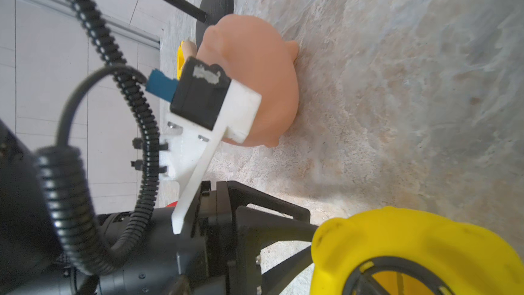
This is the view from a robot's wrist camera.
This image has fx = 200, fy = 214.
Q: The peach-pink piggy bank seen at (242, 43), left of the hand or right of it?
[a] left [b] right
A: a
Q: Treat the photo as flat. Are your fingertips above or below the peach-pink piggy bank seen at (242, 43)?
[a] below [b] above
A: a
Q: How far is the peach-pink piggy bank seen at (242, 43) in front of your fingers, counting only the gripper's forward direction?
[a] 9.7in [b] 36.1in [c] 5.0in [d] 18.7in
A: c
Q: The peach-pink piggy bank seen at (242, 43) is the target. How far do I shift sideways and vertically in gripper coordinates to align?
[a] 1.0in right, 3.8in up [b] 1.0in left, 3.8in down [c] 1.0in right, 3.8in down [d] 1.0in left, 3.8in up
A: d
